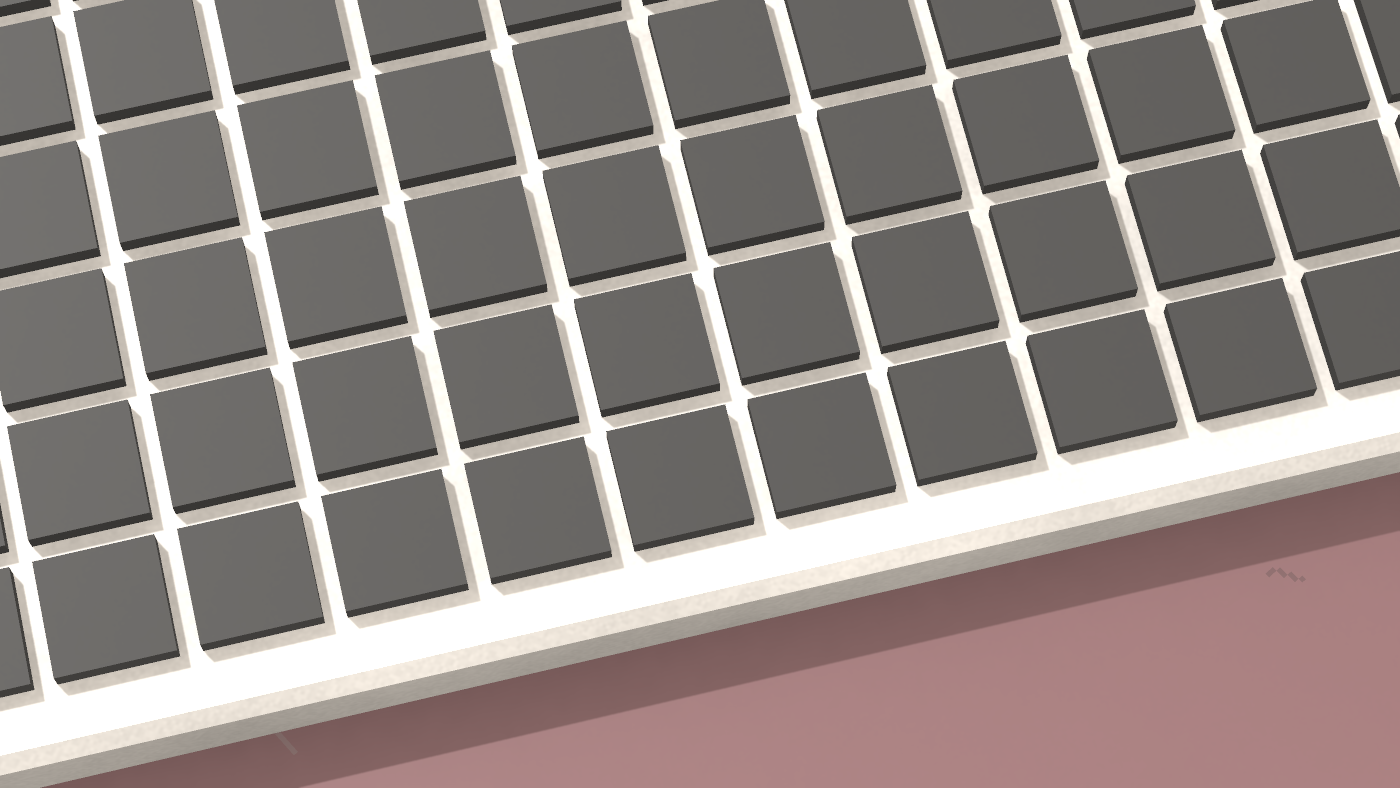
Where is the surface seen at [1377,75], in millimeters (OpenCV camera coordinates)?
(92, -43, 489)

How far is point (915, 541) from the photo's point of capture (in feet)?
1.531

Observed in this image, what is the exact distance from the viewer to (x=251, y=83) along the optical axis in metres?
0.486

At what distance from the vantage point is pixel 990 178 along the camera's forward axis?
1.577 feet

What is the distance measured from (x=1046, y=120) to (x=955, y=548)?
6.1 cm

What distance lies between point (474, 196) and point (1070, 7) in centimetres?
8.6

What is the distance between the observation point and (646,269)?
479 millimetres

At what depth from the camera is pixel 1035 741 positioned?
18.59 inches

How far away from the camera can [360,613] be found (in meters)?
0.463

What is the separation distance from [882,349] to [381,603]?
0.074 m

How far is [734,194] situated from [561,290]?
26mm

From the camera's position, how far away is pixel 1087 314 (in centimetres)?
47.7

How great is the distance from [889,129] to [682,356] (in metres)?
0.043

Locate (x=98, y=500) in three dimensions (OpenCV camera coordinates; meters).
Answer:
(-0.078, 0.014, 0.466)

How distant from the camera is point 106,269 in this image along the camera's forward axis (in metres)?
0.480

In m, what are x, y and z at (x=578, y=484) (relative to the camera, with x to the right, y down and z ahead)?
(-0.016, 0.012, 0.466)

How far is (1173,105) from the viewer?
0.484 meters

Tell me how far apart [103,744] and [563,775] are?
0.196 feet
